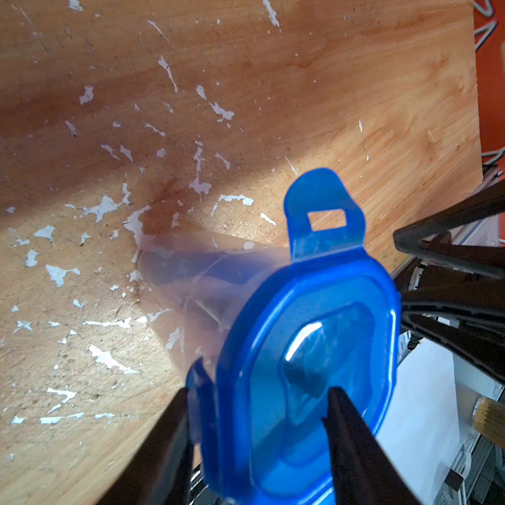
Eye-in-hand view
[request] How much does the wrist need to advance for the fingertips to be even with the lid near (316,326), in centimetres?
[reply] 1.0
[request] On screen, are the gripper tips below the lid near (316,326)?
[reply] yes
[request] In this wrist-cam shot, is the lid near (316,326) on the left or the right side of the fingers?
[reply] right
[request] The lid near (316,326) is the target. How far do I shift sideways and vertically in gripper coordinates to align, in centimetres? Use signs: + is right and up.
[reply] [1.7, 2.1]
